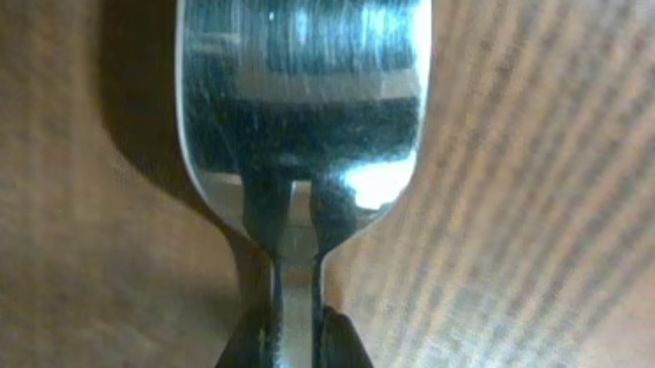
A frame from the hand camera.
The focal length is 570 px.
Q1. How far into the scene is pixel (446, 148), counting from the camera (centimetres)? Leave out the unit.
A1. 8.3

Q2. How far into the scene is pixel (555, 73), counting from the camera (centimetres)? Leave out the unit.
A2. 7.8

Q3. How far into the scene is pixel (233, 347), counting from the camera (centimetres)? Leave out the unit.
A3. 7.9

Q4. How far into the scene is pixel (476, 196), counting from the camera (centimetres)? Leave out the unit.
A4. 8.7

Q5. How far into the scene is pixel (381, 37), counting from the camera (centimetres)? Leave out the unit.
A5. 6.8

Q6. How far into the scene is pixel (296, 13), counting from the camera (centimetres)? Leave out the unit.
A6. 6.6

